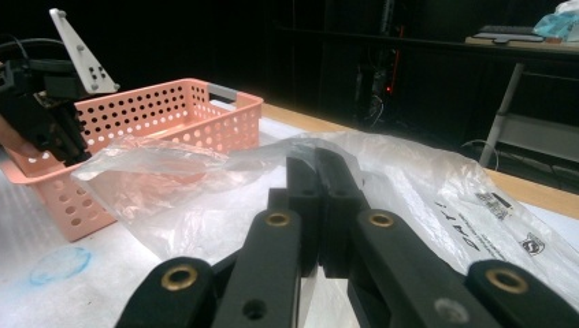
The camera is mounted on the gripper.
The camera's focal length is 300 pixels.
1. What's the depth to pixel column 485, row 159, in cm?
Roughly 150.6 centimetres.
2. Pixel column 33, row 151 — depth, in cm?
Depth: 27.6 centimetres.
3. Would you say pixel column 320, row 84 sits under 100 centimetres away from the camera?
No.
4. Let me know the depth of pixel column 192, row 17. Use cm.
113.0 centimetres from the camera.
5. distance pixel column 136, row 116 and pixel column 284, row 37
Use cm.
The distance is about 109.1 centimetres.
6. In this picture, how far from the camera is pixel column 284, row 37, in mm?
Pixel column 284, row 37 sits about 1432 millimetres away.
